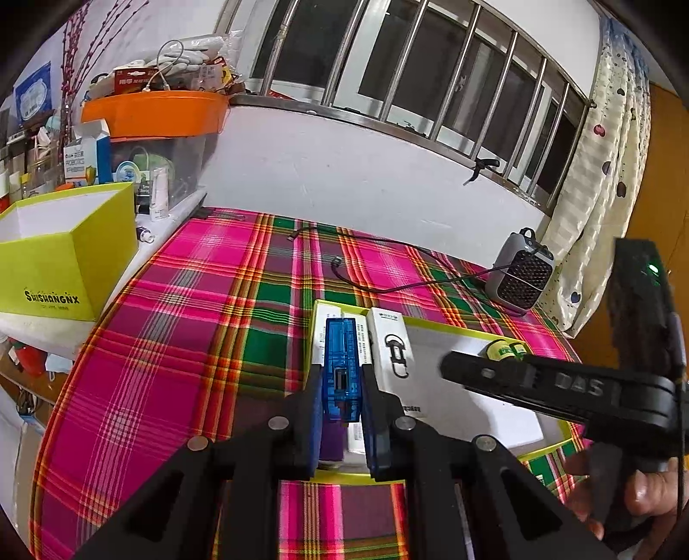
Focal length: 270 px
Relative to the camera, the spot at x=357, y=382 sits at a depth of 4.3 inches.
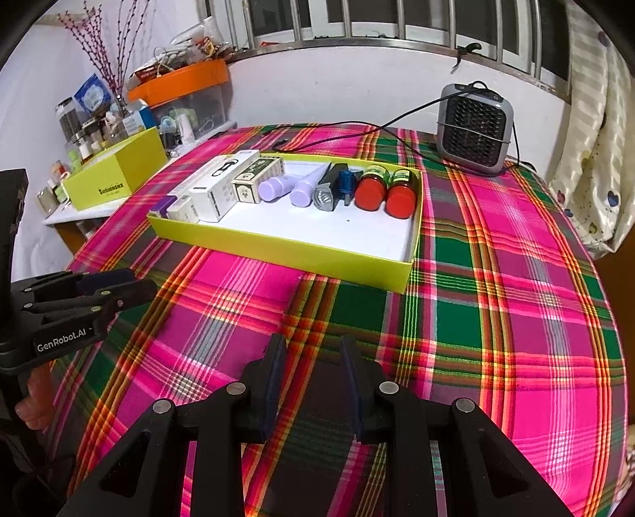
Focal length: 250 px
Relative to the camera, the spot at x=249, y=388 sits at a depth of 2.9 inches.
